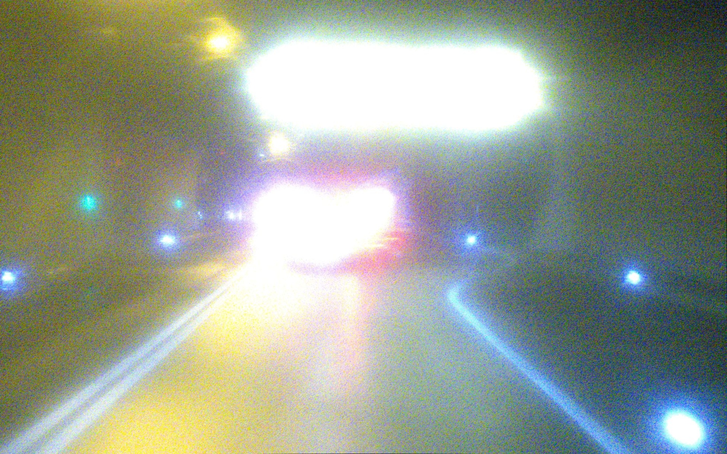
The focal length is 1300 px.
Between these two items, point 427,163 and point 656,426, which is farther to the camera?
point 427,163

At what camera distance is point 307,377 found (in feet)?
124

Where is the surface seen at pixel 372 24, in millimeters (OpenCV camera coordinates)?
(322, -5726, 37646)

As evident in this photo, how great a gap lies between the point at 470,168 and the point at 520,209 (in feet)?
6.24

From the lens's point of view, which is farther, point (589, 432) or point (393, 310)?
point (393, 310)

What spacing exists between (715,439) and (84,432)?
4.02 m

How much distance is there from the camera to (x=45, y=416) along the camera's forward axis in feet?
27.9

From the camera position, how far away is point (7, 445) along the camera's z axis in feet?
25.7

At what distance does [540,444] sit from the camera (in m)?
8.41

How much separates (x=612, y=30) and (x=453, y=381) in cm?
1106

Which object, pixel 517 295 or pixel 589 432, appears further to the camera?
pixel 517 295

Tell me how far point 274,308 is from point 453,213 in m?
5.93

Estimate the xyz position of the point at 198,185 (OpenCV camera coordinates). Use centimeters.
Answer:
(-473, -106, 3778)

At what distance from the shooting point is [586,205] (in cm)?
3782

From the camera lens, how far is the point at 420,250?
38.1 metres

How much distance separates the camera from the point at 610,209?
1481 inches

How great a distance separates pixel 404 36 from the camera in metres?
37.7

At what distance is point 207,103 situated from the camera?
37.7 meters

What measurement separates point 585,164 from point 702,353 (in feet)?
80.9

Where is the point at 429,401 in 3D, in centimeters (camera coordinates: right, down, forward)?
(199, 519, 3769)

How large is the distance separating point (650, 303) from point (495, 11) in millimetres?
18542
